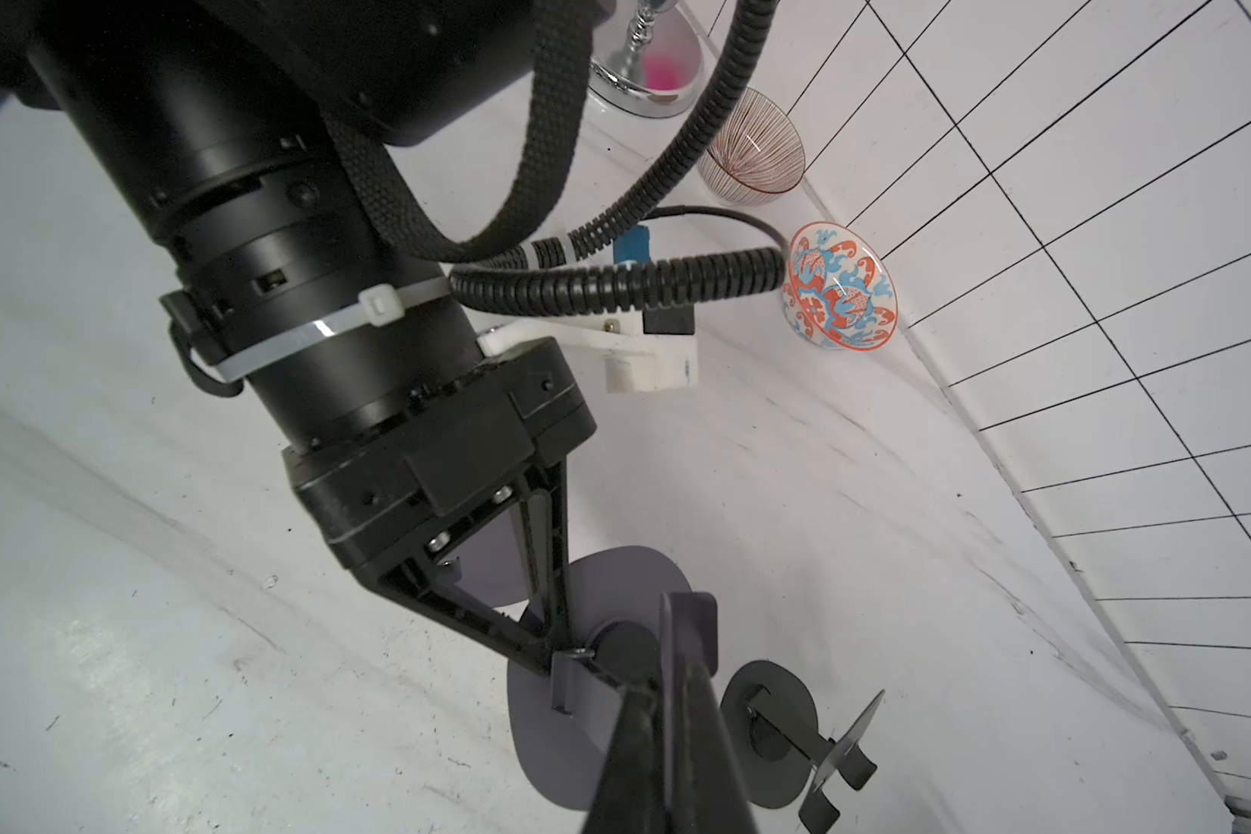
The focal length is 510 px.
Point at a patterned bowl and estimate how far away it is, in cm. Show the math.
Position in the image: (839, 298)
Edge pixels: (830, 349), (854, 233)
Apparent size = √((854 - 830)² + (349 - 233)²) = 118 px
True size ≈ 10.9 cm
Distance from the camera = focal length × true size / apparent size = 510 × 10.9 / 118 = 47.1 cm
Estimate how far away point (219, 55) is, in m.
0.100
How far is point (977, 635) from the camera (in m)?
0.468
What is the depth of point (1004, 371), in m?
0.531
